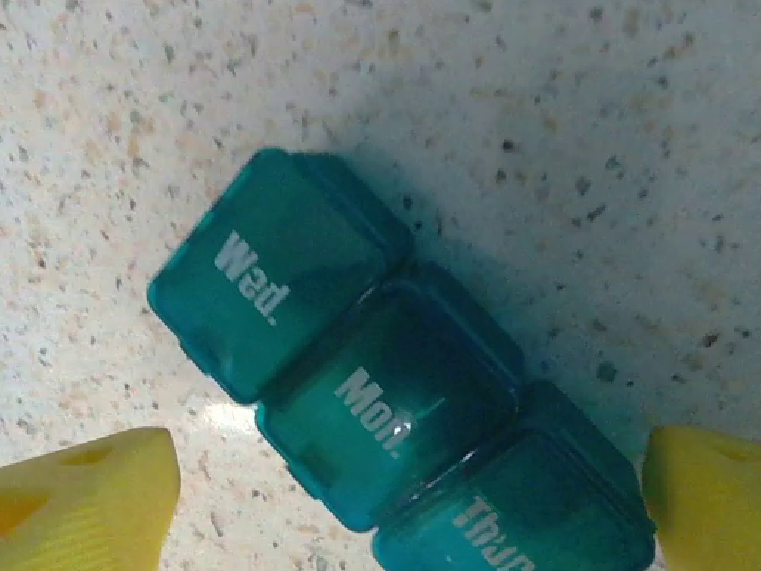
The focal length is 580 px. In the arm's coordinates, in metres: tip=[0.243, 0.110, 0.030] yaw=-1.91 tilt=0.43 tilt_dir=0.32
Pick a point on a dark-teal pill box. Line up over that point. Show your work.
Dark-teal pill box: at (369, 369)
Where the gripper would land: (408, 456)
Offset right in the image ≈ -0.006 m
Offset up in the image ≈ 0.015 m
Image right, in the arm's axes = (cos(yaw), sin(yaw)) = (cos(-1.91), sin(-1.91)) = (-0.333, -0.943)
Image up, in the arm's axes = (-sin(yaw), cos(yaw)) = (0.943, -0.333)
Move = offset right × image right + offset up × image up = -0.006 × (-0.333, -0.943) + 0.015 × (0.943, -0.333) = (0.016, 0.001) m
New position = tip + move = (0.243, 0.110) + (0.016, 0.001) = (0.259, 0.111) m
Length of the move = √(0.016² + 0.001²) = 0.016 m
Lined up already (within 0.02 m)? 0.016 < 0.02, so yes
